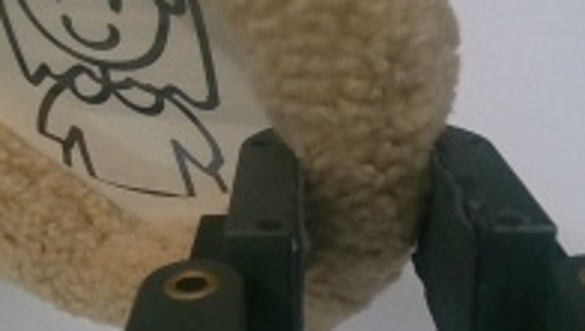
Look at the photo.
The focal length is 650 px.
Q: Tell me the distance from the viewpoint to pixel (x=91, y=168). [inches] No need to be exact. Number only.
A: 7
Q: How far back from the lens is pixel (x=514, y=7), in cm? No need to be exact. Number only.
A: 29
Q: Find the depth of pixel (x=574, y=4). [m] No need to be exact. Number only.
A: 0.29
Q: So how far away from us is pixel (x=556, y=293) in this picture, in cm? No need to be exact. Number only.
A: 7
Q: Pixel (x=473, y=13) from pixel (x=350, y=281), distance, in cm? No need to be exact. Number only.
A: 21
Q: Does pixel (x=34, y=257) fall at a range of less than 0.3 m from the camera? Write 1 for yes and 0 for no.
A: 1
